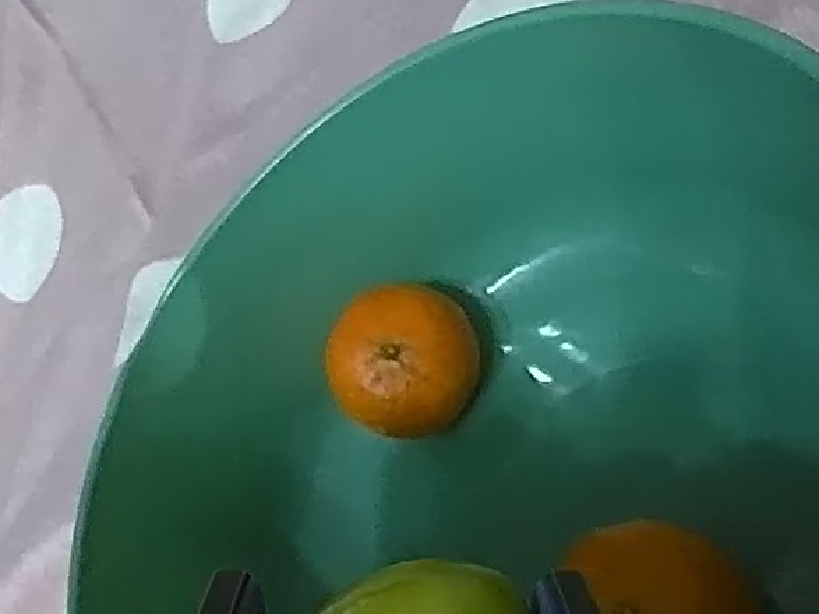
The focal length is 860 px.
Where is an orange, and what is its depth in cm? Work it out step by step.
Pixel: (402, 363)
Opposite edges: (325, 368), (479, 354)
Size in pixels = sqrt((479 - 325)^2 + (368 - 354)^2) = 155 px
Physical size ≈ 4.2 cm
Distance from the camera = focal length * physical size / size in pixels = 860 * 4.2 / 155 = 23.3 cm
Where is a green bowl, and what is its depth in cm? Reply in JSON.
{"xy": [713, 263], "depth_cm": 19.5}
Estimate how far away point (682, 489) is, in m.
0.19
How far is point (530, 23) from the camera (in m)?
0.18
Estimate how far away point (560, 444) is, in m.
0.22
